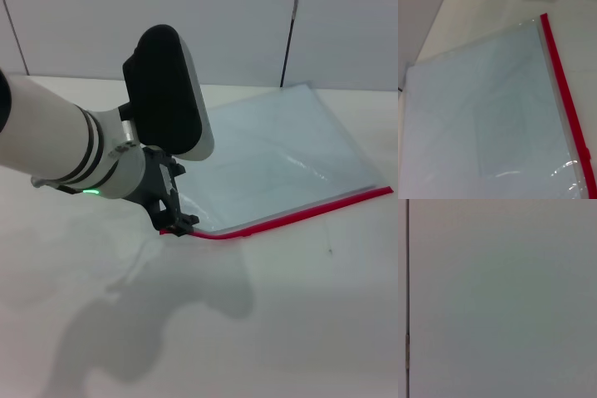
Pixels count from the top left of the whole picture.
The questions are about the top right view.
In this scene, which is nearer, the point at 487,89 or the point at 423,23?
the point at 487,89

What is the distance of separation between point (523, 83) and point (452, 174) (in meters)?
0.140

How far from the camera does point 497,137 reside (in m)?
0.313

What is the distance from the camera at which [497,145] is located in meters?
0.308

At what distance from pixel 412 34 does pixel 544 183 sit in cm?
30.5

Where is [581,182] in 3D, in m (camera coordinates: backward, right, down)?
(-0.257, 0.081, 0.080)

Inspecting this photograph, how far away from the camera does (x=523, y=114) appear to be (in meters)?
0.313

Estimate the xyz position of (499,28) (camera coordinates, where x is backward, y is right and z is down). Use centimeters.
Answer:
(-39.5, 0.2, -10.6)

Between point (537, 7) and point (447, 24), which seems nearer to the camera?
point (537, 7)

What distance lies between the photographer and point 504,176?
288 millimetres

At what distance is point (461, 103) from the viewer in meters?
0.356

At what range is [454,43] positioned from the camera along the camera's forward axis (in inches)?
16.44

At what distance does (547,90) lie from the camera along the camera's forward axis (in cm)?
31.6

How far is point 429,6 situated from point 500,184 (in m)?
0.321

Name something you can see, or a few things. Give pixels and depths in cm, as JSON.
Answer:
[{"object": "bag", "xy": [481, 126], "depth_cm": 32.8}, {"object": "zipper", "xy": [569, 104], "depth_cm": 29.8}]

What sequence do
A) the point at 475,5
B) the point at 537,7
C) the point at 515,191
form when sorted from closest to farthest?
the point at 515,191 < the point at 537,7 < the point at 475,5

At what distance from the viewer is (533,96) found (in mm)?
320

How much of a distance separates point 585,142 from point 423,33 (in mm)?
315
